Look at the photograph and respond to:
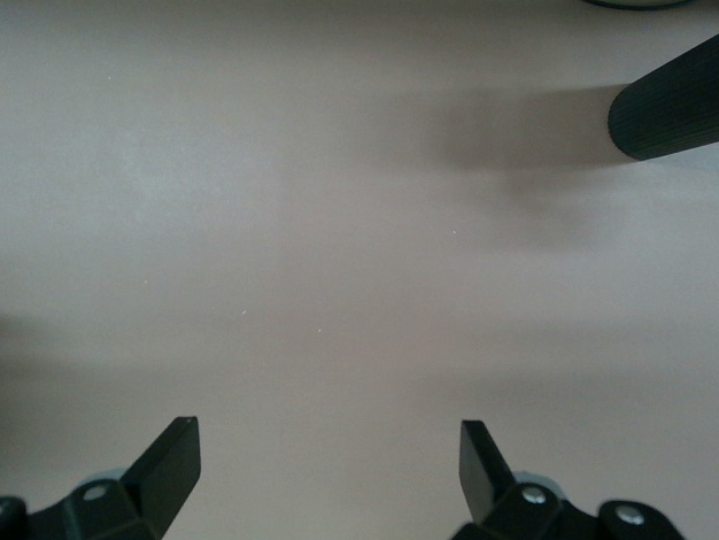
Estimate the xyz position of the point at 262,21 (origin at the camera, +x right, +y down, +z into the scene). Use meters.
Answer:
(-0.118, -0.302, 0.536)

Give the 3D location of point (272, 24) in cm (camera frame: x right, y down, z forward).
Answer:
(-10.5, -29.8, 53.6)

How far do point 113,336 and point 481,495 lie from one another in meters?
0.57

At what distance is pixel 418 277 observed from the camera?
561 mm

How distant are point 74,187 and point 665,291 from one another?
760 mm

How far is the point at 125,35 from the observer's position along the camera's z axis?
539 millimetres

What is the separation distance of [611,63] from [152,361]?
68.7 centimetres

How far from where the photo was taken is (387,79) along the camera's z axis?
54.0cm

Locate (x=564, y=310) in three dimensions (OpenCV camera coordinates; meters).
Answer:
(0.262, 0.052, 0.563)

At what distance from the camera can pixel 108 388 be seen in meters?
0.58

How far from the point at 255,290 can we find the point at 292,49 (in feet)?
0.98

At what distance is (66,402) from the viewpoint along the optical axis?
582mm

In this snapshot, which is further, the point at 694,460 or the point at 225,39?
the point at 694,460

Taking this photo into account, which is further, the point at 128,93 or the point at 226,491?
the point at 226,491

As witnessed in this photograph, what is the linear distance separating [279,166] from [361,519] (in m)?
0.48

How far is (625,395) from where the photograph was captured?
57.1 cm

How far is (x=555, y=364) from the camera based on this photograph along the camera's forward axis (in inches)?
22.39

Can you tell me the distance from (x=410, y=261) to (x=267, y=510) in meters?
0.38

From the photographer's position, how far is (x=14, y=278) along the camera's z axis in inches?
22.34

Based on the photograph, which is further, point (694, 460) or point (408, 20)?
point (694, 460)

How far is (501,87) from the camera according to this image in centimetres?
53.9
